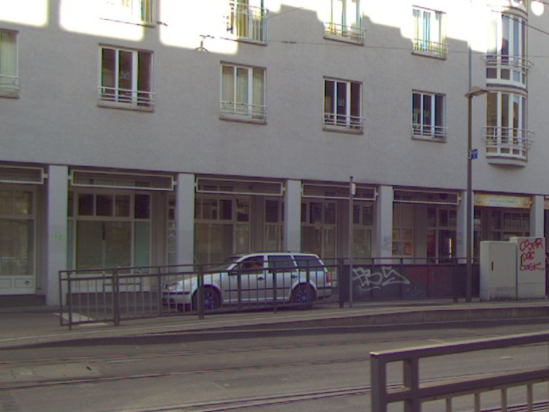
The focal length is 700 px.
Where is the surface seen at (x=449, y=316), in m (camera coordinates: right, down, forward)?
(3.19, 1.94, 12.32)

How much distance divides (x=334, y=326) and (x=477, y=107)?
15.2 m

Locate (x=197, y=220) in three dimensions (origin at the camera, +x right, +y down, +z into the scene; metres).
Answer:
(-2.44, 0.48, 23.36)

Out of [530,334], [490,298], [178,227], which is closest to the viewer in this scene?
[530,334]

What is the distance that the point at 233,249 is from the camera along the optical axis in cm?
2380

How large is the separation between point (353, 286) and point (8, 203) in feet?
38.5

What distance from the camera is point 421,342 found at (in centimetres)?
1020

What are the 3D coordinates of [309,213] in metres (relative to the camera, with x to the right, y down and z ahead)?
(1.37, 0.25, 25.76)

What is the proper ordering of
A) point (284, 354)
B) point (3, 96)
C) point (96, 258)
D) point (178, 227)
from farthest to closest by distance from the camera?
point (96, 258) > point (178, 227) > point (3, 96) > point (284, 354)

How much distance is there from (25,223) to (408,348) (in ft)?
49.2

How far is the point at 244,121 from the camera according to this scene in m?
20.7

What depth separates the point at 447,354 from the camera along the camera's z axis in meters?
9.12

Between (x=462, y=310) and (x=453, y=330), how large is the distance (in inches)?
52.6

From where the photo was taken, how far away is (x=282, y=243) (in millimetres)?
21222

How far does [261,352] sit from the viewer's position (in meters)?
9.58

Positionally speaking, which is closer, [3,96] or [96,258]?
[3,96]

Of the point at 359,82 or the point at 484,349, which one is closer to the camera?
the point at 484,349

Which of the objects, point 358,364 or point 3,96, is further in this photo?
point 3,96

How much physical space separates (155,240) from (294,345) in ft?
42.7

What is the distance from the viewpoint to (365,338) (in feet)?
35.2

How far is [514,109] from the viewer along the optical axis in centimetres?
2469

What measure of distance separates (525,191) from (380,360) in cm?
1858

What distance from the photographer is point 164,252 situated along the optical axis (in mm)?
22866
